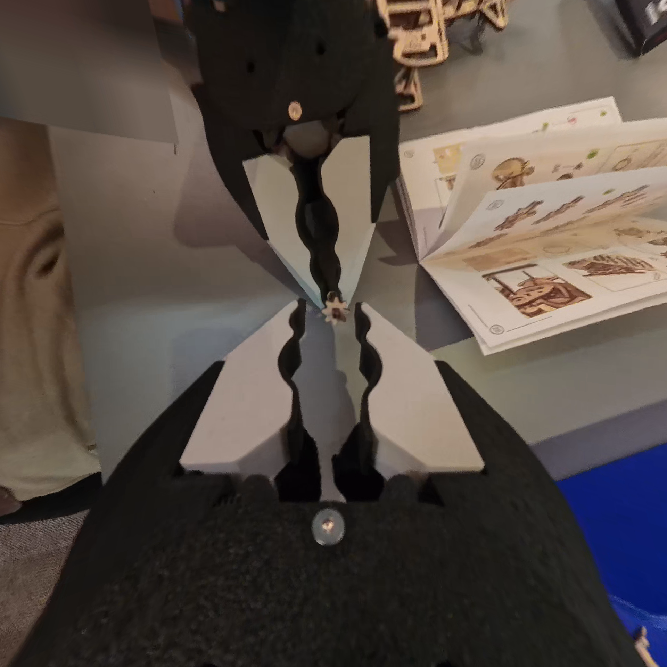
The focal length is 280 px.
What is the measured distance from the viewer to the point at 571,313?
142 millimetres

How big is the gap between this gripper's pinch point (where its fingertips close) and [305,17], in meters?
0.115

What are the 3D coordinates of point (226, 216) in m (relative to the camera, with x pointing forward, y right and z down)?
(0.212, -0.081, -0.089)

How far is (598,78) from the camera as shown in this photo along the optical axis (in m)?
0.225

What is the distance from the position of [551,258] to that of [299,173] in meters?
0.162

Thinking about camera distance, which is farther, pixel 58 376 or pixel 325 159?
pixel 58 376

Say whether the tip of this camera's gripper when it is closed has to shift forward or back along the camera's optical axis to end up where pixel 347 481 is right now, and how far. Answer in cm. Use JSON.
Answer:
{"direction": "forward", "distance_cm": 3.6}

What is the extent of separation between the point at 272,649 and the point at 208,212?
237mm

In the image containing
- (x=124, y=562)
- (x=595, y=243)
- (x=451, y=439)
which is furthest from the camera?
(x=595, y=243)

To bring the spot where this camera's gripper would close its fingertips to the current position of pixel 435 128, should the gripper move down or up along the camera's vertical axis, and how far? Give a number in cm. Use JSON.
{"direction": "up", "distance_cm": 14.7}

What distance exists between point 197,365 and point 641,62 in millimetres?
422

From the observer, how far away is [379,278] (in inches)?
8.12

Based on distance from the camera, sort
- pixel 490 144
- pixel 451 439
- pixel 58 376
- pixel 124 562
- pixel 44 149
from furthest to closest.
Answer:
pixel 44 149 > pixel 58 376 > pixel 490 144 > pixel 451 439 > pixel 124 562

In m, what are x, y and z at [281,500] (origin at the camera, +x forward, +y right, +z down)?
(0.187, -0.034, 0.111)

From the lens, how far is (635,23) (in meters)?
0.214

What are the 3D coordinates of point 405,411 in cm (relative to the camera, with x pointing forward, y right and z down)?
(7.6, 2.0, 2.1)

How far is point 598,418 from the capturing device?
19.4 cm

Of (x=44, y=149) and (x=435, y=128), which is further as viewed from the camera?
(x=44, y=149)

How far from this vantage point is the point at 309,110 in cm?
12.2

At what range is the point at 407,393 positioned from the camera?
3.22 inches

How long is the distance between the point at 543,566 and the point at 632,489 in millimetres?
174

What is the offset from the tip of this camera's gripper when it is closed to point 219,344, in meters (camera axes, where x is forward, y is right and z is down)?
(0.048, -0.081, 0.023)

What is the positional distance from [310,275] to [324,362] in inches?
2.48

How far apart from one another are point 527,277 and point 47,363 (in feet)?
1.118

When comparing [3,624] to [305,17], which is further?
[3,624]

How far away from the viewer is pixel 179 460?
6.4 centimetres

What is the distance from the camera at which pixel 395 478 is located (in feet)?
0.197
